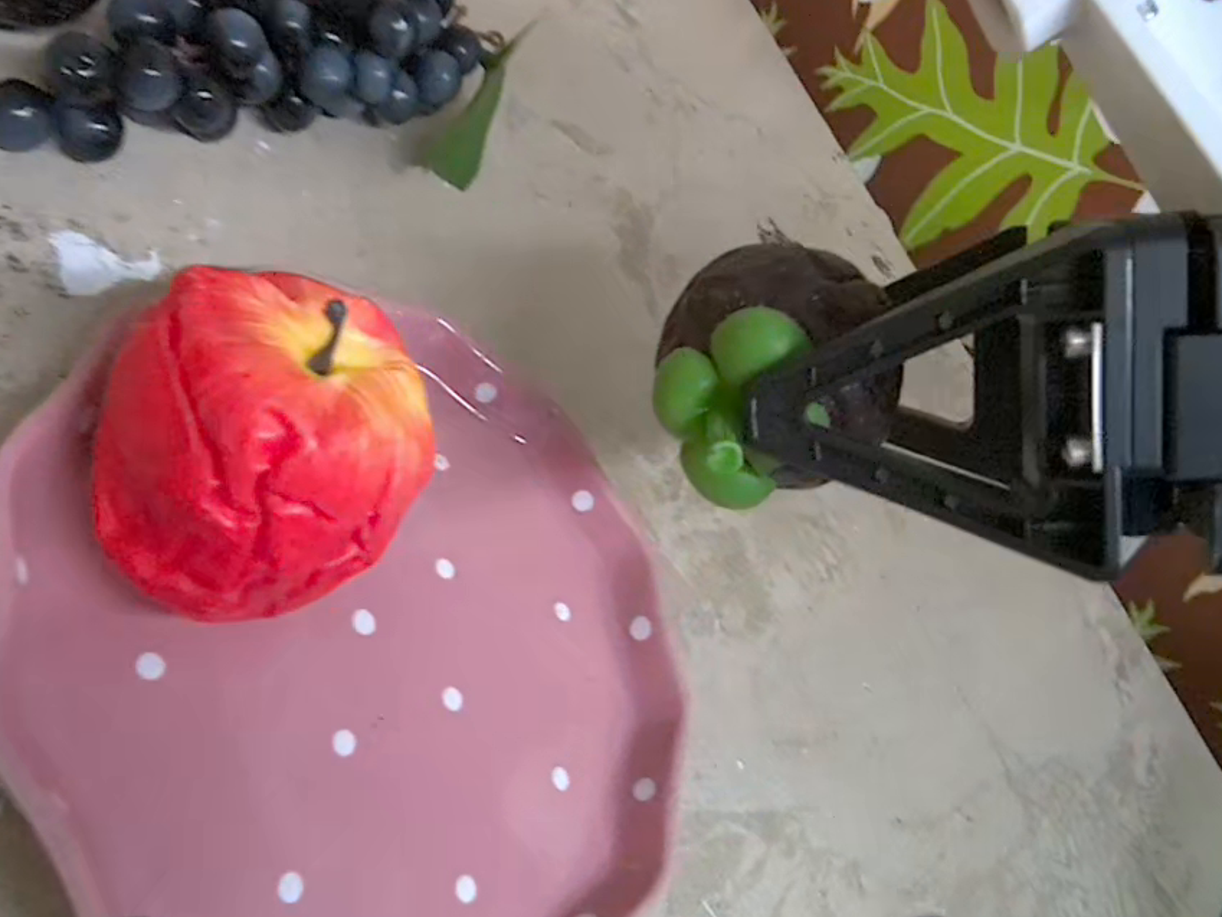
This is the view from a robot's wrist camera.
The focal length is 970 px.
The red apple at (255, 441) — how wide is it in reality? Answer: Approx. 0.072m.
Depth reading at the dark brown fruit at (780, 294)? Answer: Approx. 0.239m.
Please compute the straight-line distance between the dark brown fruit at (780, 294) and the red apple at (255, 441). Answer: Approx. 0.130m.
